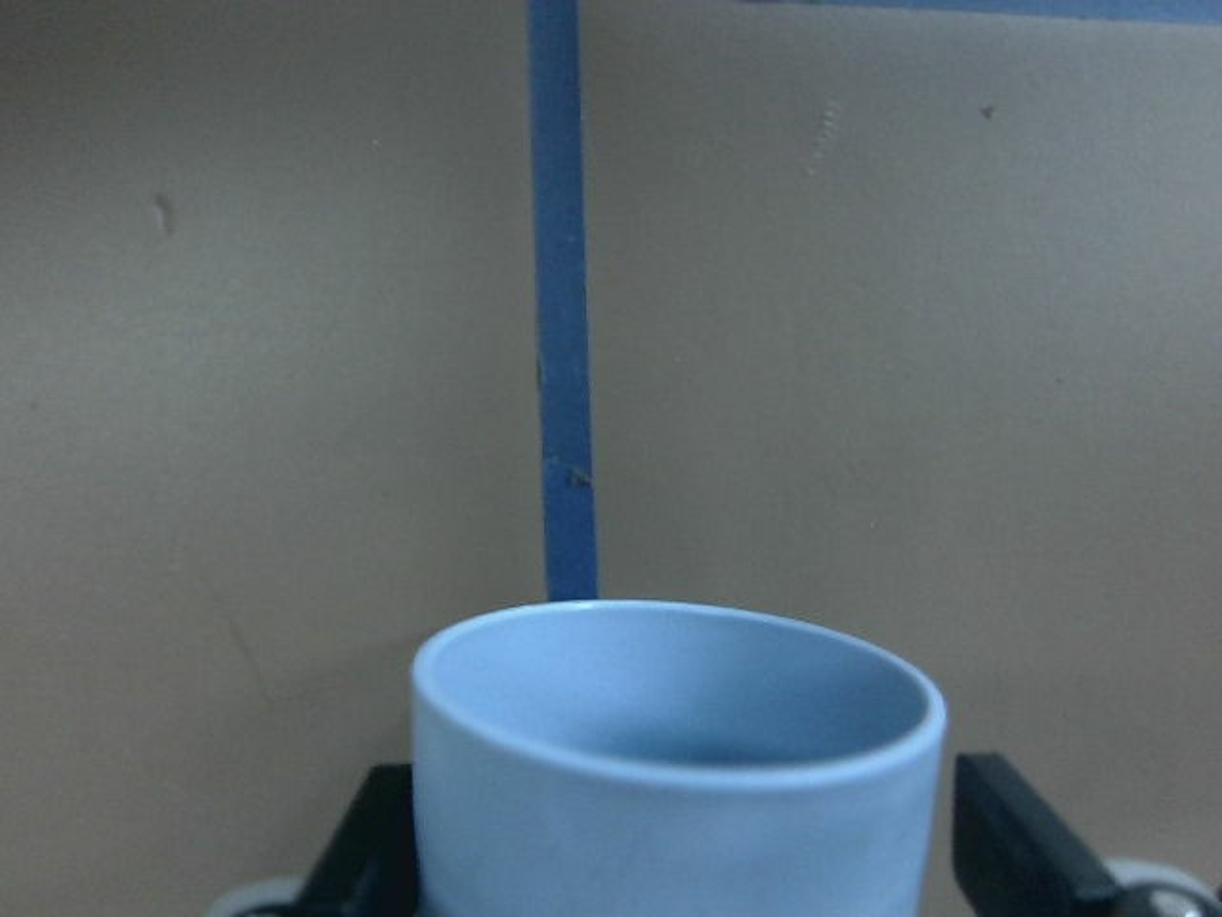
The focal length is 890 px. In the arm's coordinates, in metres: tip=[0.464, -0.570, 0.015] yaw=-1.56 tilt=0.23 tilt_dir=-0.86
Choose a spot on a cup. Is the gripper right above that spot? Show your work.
Cup: at (631, 782)
Spot straight below the gripper: (680, 780)
Gap right in the picture ≈ -0.018 m
Gap up in the picture ≈ 0.015 m
Picture right, in the arm's axes = (cos(yaw), sin(yaw)) = (cos(-1.56), sin(-1.56)) = (0.011, -1.000)
Picture up, in the arm's axes = (-sin(yaw), cos(yaw)) = (1.000, 0.011)
Move = gap right × picture right + gap up × picture up = -0.018 × (0.011, -1.000) + 0.015 × (1.000, 0.011) = (0.015, 0.018) m
New position = tip + move = (0.464, -0.570) + (0.015, 0.018) = (0.479, -0.552) m
Distance to move = √(0.015² + 0.018²) = 0.023 m
Lined up (within 0.02 m)? 0.023 ≥ 0.02, so no
